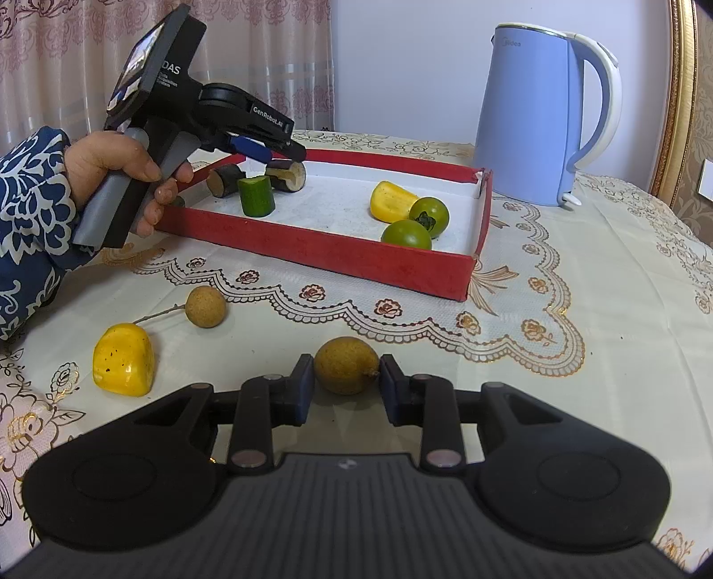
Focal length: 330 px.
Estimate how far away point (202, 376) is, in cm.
16.4
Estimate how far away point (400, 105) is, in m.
1.10
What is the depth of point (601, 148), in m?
0.27
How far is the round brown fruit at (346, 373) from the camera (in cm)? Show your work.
True size: about 2.6 cm
Edges: (346, 336), (346, 395)
Size in the image = 395 - 336 = 59 px
Depth = focal length * true size / size in the image = 330 * 2.6 / 59 = 14.5 cm
